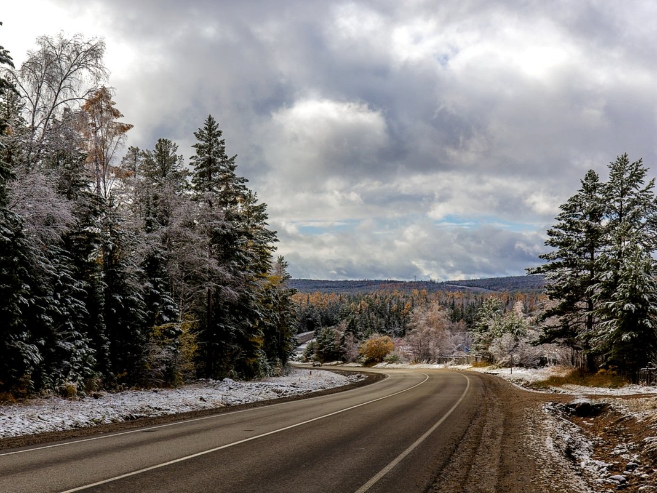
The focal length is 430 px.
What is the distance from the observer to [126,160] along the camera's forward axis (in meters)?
25.8

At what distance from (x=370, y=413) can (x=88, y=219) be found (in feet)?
49.4

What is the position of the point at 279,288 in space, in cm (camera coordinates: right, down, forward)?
(-516, 449, 4588)

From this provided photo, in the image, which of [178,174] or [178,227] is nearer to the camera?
[178,227]

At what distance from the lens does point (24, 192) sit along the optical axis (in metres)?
16.0

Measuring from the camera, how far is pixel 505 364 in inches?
2107

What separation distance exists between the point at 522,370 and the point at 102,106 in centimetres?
4475

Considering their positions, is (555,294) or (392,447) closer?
(392,447)

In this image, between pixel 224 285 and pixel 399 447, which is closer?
pixel 399 447

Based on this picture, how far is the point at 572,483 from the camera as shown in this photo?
23.7 feet

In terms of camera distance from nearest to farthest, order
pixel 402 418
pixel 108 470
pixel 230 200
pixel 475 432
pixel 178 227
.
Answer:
1. pixel 108 470
2. pixel 475 432
3. pixel 402 418
4. pixel 178 227
5. pixel 230 200

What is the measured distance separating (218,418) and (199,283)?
1624 cm

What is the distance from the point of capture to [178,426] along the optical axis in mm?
12437

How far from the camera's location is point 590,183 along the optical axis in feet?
93.0

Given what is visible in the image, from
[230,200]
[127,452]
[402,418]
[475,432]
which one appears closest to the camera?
[127,452]

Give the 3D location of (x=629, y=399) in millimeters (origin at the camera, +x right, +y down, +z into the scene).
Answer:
(11244, 5733, 15951)

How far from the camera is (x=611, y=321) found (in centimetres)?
2366

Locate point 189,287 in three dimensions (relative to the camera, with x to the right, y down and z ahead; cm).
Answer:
(-915, 267, 2867)

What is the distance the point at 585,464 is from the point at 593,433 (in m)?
4.52

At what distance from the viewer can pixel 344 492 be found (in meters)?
6.55

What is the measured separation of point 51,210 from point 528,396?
74.2 feet

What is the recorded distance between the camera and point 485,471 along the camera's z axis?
7765 millimetres

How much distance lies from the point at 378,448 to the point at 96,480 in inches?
215
